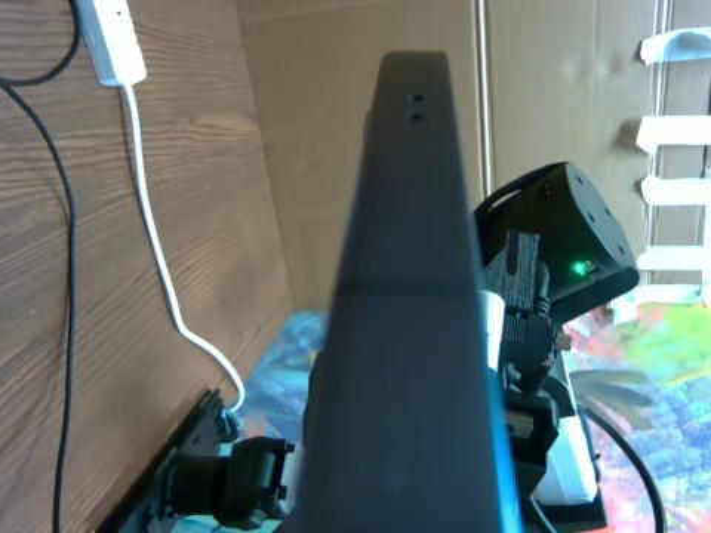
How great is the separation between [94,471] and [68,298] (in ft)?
0.564

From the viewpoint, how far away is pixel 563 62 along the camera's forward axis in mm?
847

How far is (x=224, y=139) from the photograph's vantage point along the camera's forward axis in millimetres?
812

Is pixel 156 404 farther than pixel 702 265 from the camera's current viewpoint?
No

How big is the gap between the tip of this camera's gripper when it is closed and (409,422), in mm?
50

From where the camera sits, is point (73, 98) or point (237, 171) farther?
point (237, 171)

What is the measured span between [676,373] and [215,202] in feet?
3.324

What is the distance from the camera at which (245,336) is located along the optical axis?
83.3cm

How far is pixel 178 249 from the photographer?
65.7cm

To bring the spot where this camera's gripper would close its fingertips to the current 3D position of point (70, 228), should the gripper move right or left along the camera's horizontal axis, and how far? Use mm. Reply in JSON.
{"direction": "left", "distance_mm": 278}

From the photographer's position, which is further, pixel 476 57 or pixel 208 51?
pixel 476 57

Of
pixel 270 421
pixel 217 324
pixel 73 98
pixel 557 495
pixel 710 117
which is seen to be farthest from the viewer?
pixel 270 421

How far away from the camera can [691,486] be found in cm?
109.9

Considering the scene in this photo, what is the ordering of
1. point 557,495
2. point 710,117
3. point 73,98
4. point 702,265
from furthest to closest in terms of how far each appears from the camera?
point 702,265
point 710,117
point 73,98
point 557,495

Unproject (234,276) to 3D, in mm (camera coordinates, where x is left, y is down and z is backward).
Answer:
(199, 16, -812)

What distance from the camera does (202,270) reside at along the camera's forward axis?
71.3cm

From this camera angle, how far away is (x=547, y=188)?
8.69 inches

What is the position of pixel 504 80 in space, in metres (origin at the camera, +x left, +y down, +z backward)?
(-0.275, -0.343, -0.873)

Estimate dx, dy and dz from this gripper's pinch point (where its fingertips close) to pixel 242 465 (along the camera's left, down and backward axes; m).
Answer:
(0.123, 0.176, -0.418)

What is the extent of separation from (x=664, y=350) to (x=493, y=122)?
61.7 cm

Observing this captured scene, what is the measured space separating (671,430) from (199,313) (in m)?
1.062

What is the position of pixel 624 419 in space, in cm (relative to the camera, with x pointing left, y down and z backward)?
(-61.8, 35.2, -106.8)

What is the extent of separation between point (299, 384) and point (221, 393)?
412 millimetres

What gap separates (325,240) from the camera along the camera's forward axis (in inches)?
40.31

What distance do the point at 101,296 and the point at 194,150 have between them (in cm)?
28.8

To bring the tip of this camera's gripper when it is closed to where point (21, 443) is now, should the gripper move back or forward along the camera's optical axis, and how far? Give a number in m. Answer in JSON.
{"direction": "forward", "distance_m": 0.314}

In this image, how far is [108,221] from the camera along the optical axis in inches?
20.88
